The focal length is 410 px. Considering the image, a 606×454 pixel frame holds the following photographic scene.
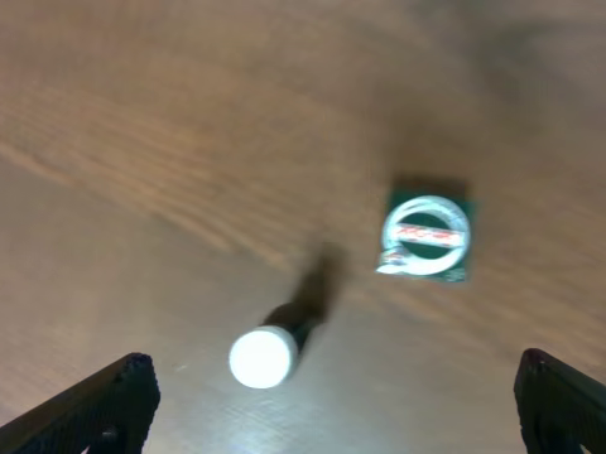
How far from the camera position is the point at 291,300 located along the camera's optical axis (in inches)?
12.95

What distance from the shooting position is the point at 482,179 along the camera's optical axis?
1.045ft

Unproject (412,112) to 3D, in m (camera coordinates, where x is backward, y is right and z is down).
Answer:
(-0.335, 0.091, -0.095)

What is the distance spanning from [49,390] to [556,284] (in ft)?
1.364

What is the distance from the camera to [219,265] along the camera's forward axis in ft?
1.124

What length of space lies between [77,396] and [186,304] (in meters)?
0.277

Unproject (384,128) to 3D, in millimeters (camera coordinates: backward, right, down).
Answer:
(-337, 68, -82)

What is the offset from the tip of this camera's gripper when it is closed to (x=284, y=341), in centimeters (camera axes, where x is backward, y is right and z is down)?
(-12.1, -1.4, 2.6)

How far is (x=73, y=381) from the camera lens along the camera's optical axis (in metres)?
0.348

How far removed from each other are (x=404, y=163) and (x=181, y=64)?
21.9 cm

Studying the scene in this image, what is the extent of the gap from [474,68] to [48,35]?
15.50 inches

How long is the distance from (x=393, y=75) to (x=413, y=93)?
0.95 inches

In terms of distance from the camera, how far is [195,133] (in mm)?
363

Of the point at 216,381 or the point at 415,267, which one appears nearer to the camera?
the point at 415,267

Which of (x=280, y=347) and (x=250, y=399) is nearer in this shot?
(x=280, y=347)

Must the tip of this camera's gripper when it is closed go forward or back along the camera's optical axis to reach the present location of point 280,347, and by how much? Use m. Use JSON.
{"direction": "forward", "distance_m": 0.119}

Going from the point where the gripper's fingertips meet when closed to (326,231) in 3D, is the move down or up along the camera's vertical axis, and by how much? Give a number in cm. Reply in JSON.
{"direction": "up", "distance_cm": 3.0}

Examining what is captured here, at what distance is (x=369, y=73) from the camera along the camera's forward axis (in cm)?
34.6

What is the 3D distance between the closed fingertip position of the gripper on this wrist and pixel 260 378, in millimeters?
129

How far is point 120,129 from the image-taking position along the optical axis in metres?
0.375

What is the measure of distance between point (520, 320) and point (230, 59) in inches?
12.78

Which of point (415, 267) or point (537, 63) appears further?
point (537, 63)

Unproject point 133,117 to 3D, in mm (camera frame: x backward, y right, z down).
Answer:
(-375, -151, -98)

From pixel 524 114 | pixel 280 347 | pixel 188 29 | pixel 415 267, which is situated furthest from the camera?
pixel 188 29

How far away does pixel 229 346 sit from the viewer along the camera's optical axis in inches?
13.05

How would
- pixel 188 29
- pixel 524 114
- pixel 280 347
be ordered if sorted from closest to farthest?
1. pixel 280 347
2. pixel 524 114
3. pixel 188 29

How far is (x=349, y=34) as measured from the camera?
354mm
